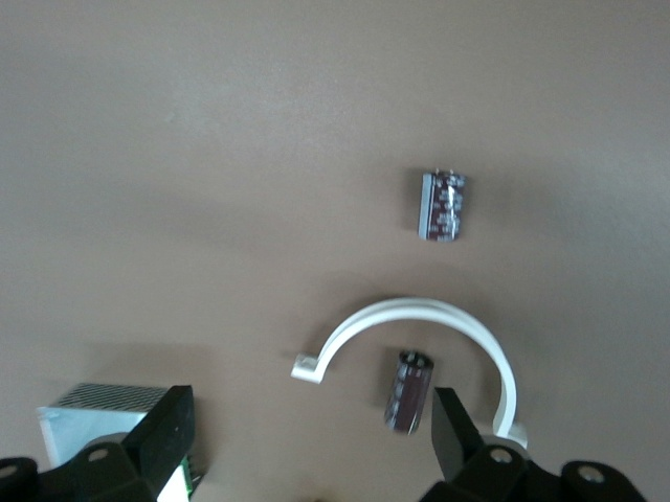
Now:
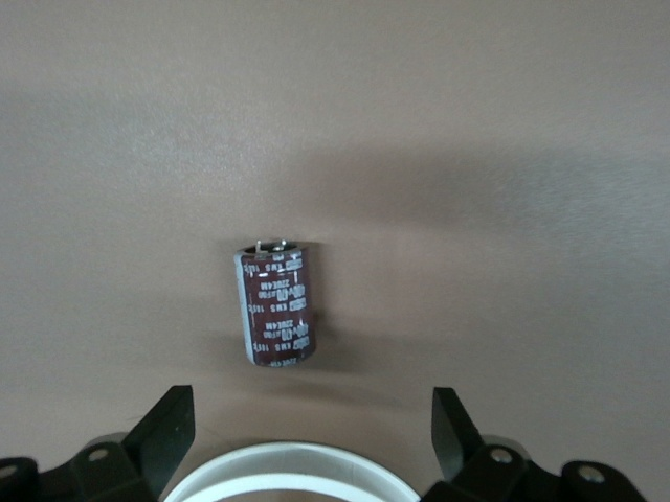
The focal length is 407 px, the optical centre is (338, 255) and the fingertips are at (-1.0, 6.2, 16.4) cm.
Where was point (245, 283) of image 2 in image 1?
[432, 190]
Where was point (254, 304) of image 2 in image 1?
[435, 202]
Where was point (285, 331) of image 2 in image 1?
[449, 220]
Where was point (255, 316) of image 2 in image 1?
[434, 210]
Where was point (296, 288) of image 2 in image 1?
[459, 198]
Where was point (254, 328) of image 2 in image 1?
[431, 217]
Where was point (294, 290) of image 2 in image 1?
[458, 198]
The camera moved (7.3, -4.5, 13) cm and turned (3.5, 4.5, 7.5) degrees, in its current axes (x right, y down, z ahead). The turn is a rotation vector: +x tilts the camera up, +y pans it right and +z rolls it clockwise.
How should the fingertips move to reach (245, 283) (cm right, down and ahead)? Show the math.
Match in image 1: (432, 190)
Lens distortion: small
With the camera's turn undone = (432, 190) rotated by (-3.5, -4.5, -7.5) degrees = (391, 207)
Parallax in x = 391 - 245 = 146 px
Pixels from centre = 391 - 338 = 53 px
Depth = (focal length * move right - pixels from centre * move ahead) / parallax = (407 * 7.3 - 53 * 13) / 146 = (2971.1 - 689) / 146 = 2282.1 / 146 = 15.6 cm
Right of the camera = (x - centre x) * depth / focal length = (245 - 338) * 15.6 / 407 = -3.6 cm
Down from the camera = (y - centre y) * depth / focal length = (283 - 255) * 15.6 / 407 = 1.1 cm
From the fingertips = (right, down, depth) - fingertips = (-3.6, 1.1, 15.6) - (-1.0, 6.2, 16.4) = (-2.6, -5.1, -0.8) cm
Would closing now pinch that exact spot? no
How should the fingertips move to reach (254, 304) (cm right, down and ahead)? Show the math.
Match in image 1: (435, 202)
Lens distortion: small
With the camera's turn undone = (435, 202) rotated by (-3.5, -4.5, -7.5) degrees = (395, 218)
Parallax in x = 395 - 254 = 141 px
Pixels from centre = 395 - 338 = 57 px
Depth = (focal length * move right - pixels from centre * move ahead) / parallax = (407 * 7.3 - 57 * 13) / 141 = (2971.1 - 741) / 141 = 2230.1 / 141 = 15.8 cm
Right of the camera = (x - centre x) * depth / focal length = (254 - 338) * 15.8 / 407 = -3.3 cm
Down from the camera = (y - centre y) * depth / focal length = (304 - 255) * 15.8 / 407 = 1.9 cm
From the fingertips = (right, down, depth) - fingertips = (-3.3, 1.9, 15.8) - (-1.0, 6.2, 16.4) = (-2.3, -4.3, -0.6) cm
Would closing now pinch that exact spot? no
